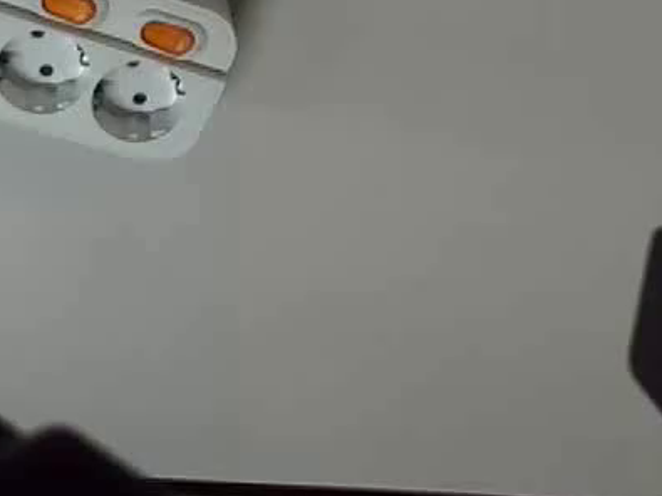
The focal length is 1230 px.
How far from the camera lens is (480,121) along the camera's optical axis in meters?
0.582

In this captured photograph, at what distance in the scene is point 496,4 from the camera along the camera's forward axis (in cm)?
54.4

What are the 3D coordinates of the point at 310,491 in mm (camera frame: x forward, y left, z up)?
(725, 14, -137)

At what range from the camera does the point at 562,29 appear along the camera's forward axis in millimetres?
559

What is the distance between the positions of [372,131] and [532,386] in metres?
0.196

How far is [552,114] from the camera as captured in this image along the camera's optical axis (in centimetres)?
58.7

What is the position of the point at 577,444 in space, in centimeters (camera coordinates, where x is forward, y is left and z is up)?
(73.5, -13.1, -10.7)

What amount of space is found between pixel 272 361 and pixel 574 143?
18.6 cm

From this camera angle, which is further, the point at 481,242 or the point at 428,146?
the point at 481,242

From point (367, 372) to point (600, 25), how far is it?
22.0 centimetres

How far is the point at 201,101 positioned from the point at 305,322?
178 millimetres

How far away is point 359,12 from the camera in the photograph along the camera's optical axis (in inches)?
21.02

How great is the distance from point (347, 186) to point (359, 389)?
13.6cm

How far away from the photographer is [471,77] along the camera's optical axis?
0.567m

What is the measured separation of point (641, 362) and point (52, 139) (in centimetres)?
41.2

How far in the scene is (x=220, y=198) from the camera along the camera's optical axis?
1.911ft

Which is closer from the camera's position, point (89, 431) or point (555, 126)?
point (555, 126)

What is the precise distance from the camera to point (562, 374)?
27.48 inches

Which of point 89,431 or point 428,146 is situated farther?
point 89,431

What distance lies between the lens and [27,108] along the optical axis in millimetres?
485

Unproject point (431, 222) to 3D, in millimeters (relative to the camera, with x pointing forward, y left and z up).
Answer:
(615, -46, 13)
